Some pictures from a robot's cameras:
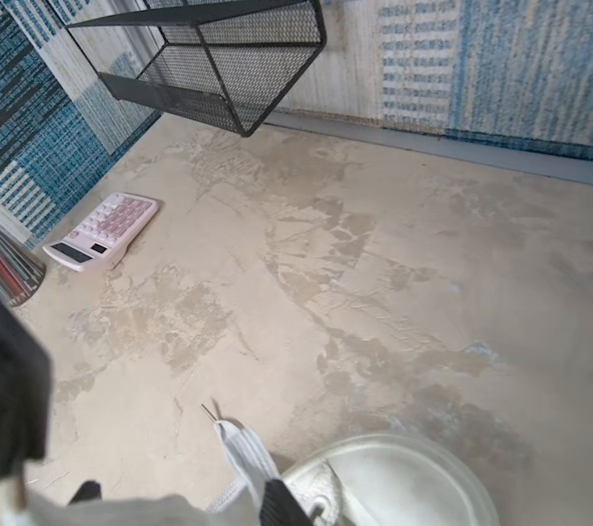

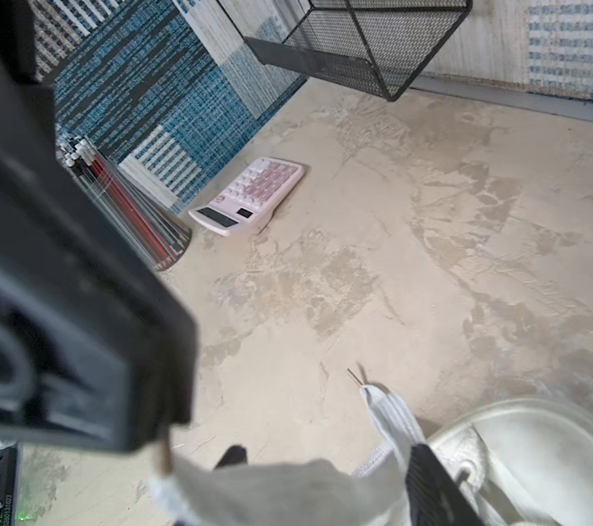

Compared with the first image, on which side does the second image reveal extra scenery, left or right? left
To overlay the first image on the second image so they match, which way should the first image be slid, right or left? right
